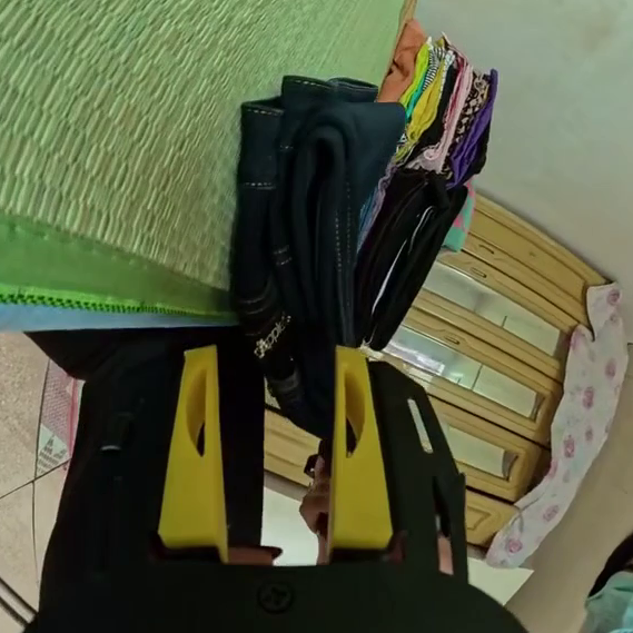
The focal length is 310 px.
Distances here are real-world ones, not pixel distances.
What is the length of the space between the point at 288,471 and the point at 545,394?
6.053 feet

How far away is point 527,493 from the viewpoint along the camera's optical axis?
5.610 feet

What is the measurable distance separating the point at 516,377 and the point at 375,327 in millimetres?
1672

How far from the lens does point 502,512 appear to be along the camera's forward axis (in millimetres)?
1788

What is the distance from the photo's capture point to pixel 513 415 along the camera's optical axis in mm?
1892

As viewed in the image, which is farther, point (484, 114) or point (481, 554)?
point (481, 554)

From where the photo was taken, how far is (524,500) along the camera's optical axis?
1.715 m

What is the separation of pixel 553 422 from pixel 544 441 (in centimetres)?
17.6

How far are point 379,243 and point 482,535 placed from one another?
7.693 ft

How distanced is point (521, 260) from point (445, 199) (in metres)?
1.523

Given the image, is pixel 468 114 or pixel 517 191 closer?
pixel 468 114

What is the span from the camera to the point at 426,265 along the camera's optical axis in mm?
776

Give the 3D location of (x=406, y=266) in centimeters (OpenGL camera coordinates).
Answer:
(22.3, 12.6, -76.9)

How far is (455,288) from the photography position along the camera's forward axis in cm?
194.9

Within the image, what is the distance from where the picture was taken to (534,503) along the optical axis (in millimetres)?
1688

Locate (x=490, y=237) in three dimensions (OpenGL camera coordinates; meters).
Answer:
(1.122, 0.530, -1.880)

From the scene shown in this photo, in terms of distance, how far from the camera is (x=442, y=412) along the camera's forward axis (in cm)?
187.3

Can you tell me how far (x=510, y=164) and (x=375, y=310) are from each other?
1.469m

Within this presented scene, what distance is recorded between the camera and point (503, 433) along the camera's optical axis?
188.7 centimetres

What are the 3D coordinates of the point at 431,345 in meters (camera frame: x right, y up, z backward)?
(0.725, -0.166, -1.933)
